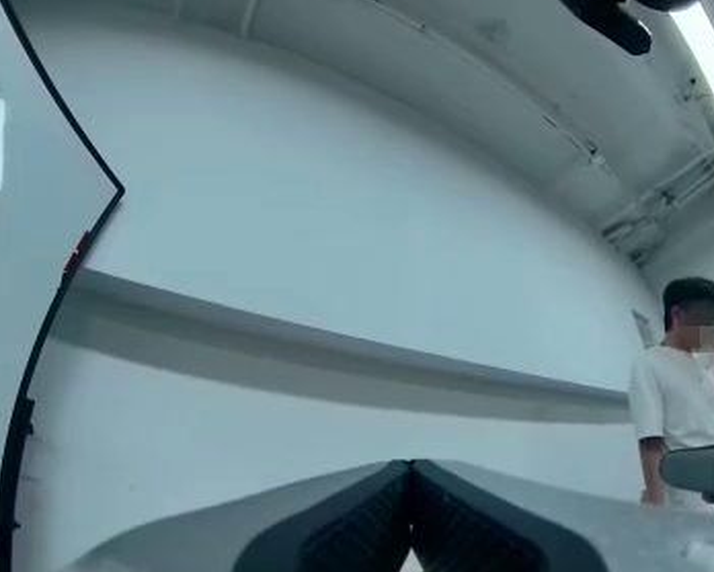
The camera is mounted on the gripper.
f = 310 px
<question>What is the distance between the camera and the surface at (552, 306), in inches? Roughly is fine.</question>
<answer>53</answer>
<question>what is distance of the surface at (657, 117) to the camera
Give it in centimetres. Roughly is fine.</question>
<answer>151</answer>
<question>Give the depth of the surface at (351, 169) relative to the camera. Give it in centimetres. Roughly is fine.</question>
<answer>122</answer>
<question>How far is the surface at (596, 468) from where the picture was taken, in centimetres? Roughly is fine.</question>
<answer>114</answer>
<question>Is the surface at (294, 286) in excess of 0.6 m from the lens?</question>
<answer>yep</answer>
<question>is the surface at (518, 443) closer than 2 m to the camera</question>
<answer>yep</answer>
